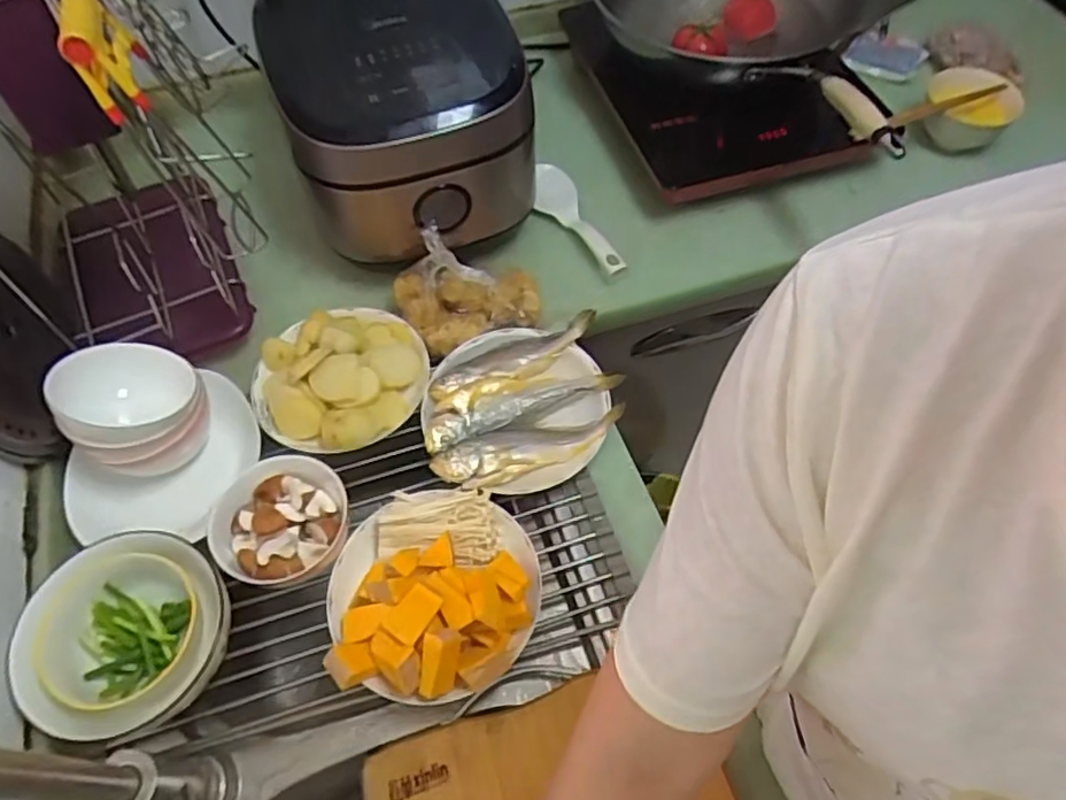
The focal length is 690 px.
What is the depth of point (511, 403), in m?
0.66
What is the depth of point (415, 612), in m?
0.54
